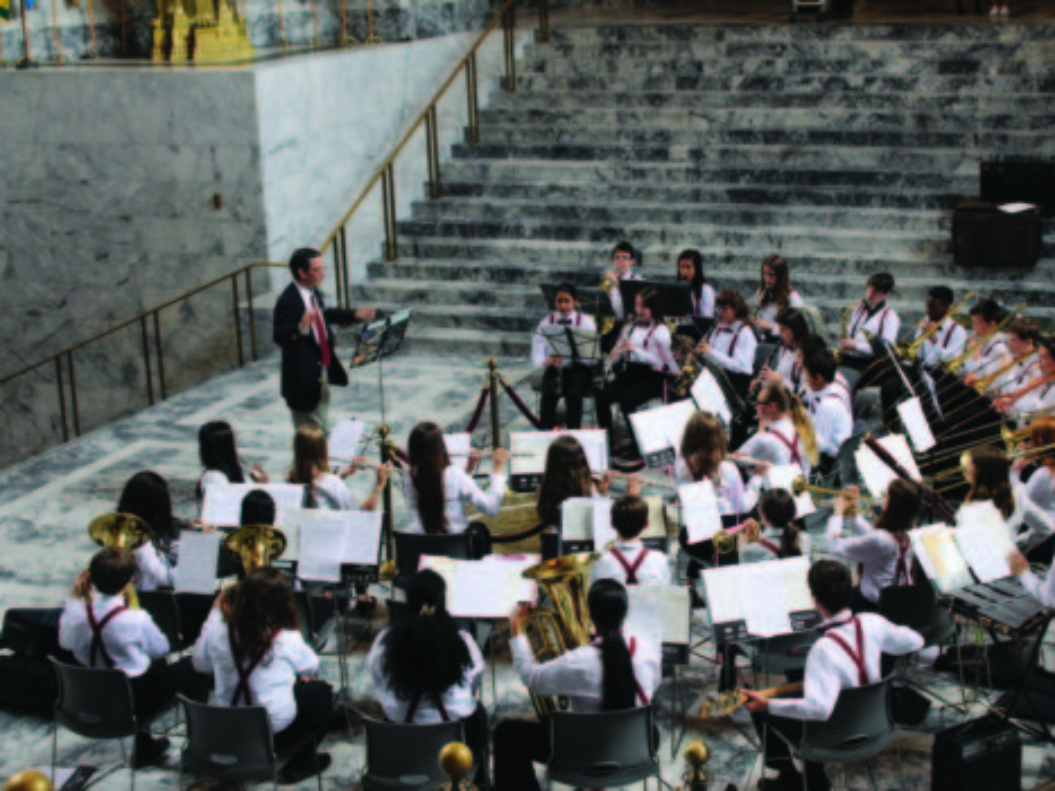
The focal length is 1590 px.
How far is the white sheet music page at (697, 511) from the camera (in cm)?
739.8
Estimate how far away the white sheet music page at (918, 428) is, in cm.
878.1
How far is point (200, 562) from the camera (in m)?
7.227
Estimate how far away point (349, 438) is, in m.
8.602
